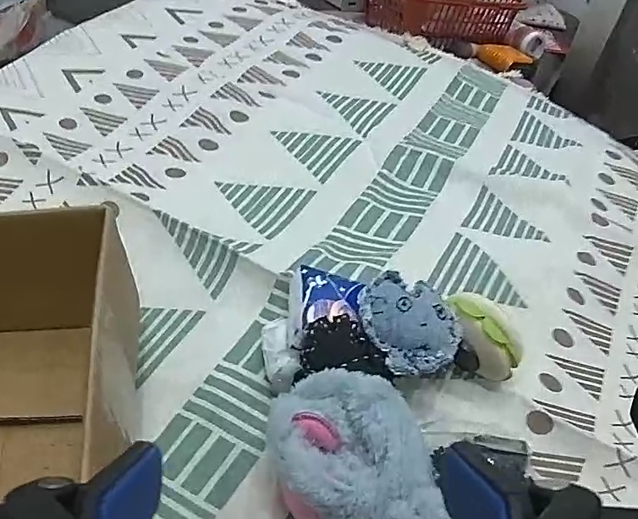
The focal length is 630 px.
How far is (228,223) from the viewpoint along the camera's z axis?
0.460 metres

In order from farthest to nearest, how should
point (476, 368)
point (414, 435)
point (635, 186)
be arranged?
point (635, 186) → point (476, 368) → point (414, 435)

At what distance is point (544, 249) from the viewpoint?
1.566 ft

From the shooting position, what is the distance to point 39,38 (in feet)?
4.798

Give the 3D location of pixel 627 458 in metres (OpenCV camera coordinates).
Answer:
(0.194, 0.121, 0.346)

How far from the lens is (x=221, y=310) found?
40.2 centimetres

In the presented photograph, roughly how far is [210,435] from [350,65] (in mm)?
437

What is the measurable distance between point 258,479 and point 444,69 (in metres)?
0.506

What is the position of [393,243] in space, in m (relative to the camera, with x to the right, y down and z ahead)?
(0.054, -0.012, 0.458)

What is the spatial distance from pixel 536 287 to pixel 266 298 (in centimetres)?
19.8

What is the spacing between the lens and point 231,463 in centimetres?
32.4

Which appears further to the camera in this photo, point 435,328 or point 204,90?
point 204,90

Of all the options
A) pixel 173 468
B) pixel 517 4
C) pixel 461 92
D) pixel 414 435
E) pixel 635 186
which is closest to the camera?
pixel 414 435

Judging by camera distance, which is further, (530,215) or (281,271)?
(530,215)

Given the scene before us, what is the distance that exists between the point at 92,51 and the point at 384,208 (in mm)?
353

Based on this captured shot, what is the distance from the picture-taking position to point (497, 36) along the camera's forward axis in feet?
2.517

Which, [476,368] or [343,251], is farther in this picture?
[343,251]

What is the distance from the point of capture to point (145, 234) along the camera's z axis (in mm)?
425

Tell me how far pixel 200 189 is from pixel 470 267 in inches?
8.40

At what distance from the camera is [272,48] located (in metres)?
0.644

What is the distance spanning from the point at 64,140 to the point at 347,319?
32.8 cm

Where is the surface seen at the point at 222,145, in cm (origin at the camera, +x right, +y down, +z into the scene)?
(-8.1, -9.8, 52.6)

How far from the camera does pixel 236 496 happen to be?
310mm
